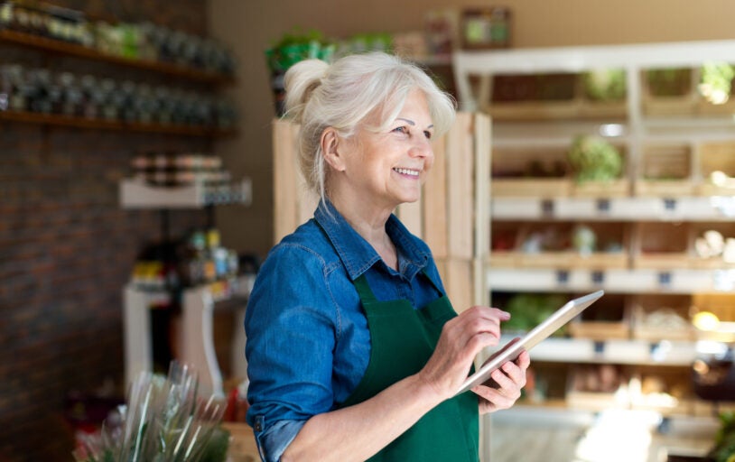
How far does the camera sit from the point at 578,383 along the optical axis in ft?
16.0

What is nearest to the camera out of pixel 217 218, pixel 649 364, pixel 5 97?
pixel 5 97

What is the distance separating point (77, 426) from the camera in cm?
404

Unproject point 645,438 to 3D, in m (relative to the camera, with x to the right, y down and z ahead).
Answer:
(1.58, 1.19, 4.54)

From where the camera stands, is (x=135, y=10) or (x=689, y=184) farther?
(x=135, y=10)

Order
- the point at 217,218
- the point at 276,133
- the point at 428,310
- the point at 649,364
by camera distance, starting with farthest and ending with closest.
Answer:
the point at 217,218
the point at 649,364
the point at 276,133
the point at 428,310

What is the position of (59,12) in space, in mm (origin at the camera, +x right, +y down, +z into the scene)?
(-1761, -1250, 4555)

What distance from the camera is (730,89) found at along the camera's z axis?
15.6 feet

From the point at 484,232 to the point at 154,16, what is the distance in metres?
4.14

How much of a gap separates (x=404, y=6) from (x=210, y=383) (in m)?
3.25

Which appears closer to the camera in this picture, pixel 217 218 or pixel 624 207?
pixel 624 207

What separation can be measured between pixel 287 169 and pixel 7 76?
248cm

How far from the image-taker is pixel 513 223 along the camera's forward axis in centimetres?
533

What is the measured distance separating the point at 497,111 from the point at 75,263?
2847mm

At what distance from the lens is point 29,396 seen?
462cm

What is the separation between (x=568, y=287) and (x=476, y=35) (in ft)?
6.66

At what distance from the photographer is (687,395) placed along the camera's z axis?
185 inches

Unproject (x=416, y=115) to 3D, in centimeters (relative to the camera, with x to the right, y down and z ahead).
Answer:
(9, -21, 144)

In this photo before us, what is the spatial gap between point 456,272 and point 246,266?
300 cm

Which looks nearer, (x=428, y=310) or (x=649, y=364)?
(x=428, y=310)

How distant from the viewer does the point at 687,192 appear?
15.0ft

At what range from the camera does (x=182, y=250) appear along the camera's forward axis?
481 centimetres

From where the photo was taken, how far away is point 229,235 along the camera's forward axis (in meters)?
6.72
